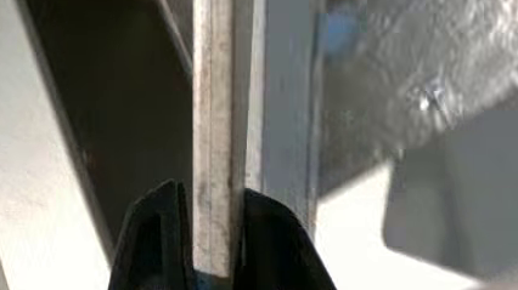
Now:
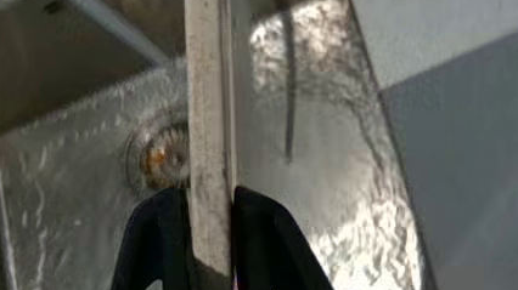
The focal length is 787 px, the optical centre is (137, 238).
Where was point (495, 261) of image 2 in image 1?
out of view
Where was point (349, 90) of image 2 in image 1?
out of view
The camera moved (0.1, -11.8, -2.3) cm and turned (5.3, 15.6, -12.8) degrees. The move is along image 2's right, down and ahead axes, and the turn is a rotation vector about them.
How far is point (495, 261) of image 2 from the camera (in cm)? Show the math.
Same point in image 1: out of view, so can't triangulate
Depth ≈ 52.8 cm
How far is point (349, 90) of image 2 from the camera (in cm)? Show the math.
Same point in image 1: out of view, so can't triangulate
Depth ≈ 77.3 cm
